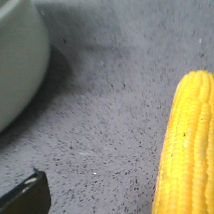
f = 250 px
Teleop check — nudging the hand 66 mm forward, would it still be short of the corn near (x=193, y=170)? Write 1 for yes and 0 for no.

0

Am I to the right of the corn near (x=193, y=170), meaning I should slide left? Write 1 for yes and 0 for no.

0

